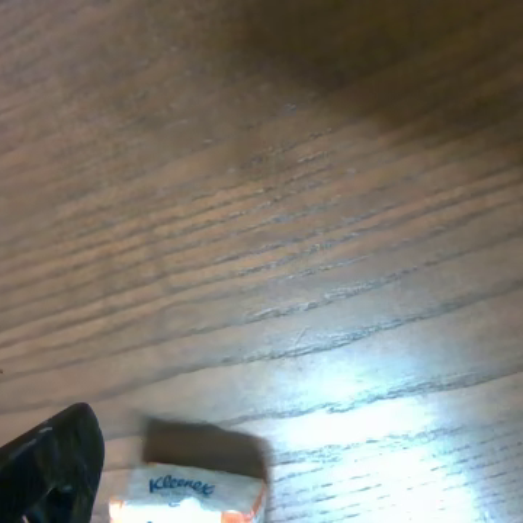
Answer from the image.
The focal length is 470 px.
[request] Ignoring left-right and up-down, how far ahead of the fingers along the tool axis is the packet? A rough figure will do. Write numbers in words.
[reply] five centimetres
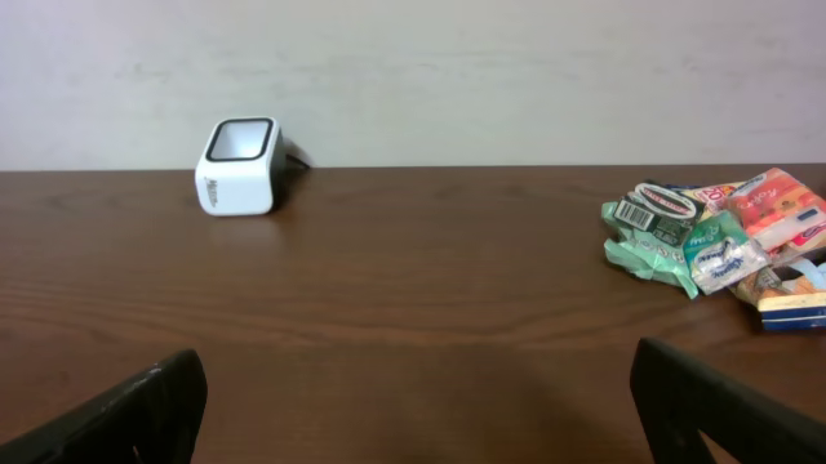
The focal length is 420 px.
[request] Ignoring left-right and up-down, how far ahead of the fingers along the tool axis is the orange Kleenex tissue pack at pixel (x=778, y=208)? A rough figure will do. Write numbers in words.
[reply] twenty-six centimetres
